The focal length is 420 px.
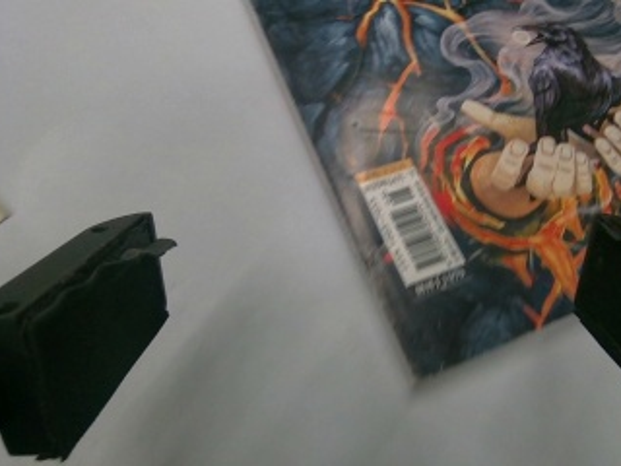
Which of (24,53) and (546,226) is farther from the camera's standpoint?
(24,53)

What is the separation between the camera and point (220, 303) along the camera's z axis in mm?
129

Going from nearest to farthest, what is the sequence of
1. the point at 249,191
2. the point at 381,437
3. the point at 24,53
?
the point at 381,437 → the point at 249,191 → the point at 24,53

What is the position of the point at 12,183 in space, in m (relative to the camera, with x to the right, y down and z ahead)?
(-0.097, -0.016, 0.145)

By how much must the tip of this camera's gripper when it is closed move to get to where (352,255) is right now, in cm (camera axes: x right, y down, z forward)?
(-0.5, 0.0, 2.3)

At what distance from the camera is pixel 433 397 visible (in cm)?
11.8

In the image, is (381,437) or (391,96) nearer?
(381,437)

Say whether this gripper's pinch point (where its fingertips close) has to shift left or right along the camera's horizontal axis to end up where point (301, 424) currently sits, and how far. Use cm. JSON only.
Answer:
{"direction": "left", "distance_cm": 2.1}

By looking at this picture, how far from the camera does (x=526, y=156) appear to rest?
140 millimetres

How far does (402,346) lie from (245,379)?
0.152 ft

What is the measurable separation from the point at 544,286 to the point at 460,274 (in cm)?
2.6

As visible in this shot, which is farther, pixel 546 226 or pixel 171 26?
pixel 171 26

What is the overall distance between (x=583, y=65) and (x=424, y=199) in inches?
3.50

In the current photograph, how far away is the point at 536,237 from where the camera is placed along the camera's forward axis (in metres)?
0.13

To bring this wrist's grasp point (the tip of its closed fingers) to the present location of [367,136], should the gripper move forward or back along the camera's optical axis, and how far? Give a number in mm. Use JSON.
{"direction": "forward", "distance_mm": 31}

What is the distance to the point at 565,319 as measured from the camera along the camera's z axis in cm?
12.6

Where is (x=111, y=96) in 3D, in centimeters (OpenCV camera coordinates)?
(-7.2, -5.0, 16.0)

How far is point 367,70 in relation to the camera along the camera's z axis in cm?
15.1

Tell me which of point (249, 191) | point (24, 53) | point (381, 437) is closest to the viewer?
point (381, 437)

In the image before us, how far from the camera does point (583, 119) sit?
5.72 inches

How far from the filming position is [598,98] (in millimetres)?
149

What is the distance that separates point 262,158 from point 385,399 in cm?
8.8

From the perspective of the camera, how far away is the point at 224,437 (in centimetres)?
11.5

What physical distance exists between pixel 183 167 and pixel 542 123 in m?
0.13

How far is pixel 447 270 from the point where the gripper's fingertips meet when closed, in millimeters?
29

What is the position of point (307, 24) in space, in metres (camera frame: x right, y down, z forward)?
(-0.001, -0.079, 0.160)

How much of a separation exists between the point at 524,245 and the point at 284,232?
0.08 m
